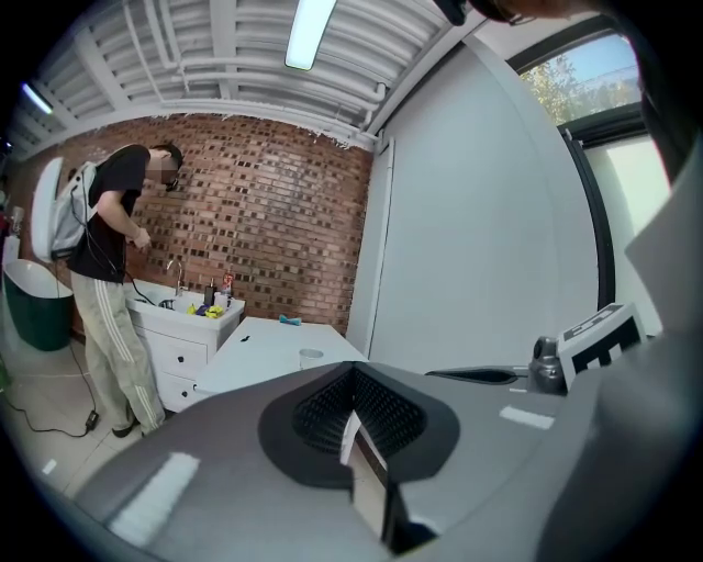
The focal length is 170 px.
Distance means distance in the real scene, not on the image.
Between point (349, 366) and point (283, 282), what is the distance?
1.22 m

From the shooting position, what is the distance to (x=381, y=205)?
118.7 cm

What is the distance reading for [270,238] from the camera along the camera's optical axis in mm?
1169

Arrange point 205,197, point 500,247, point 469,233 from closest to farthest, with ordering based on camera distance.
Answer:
point 500,247 → point 469,233 → point 205,197

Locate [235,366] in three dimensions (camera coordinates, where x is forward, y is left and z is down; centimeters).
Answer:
(42.1, 36.2, 26.9)

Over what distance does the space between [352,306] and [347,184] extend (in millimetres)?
1099

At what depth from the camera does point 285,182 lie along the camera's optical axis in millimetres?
1196

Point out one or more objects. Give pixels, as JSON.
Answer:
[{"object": "cup", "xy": [310, 357]}]

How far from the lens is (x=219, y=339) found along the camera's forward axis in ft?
2.19

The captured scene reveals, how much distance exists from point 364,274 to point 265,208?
3.083 ft

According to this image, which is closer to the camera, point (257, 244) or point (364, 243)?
point (257, 244)

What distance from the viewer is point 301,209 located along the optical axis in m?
1.25

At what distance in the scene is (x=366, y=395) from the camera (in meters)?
0.09

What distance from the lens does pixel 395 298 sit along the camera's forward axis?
0.88 metres

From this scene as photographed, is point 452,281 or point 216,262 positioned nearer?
point 452,281

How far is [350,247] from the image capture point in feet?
4.61

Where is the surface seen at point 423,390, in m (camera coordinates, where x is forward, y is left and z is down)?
(0.068, -0.035, 0.054)

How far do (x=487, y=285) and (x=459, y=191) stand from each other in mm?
418
